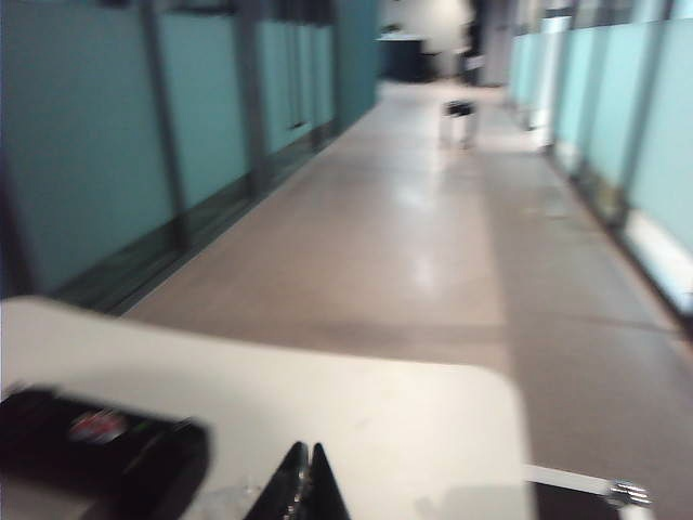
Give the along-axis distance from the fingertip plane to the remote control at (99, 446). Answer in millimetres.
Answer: 217 mm.
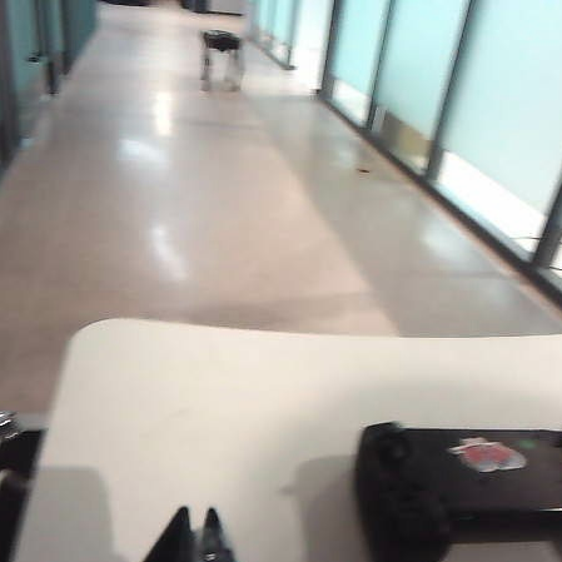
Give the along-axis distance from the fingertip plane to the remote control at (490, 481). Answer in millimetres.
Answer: 228 mm.
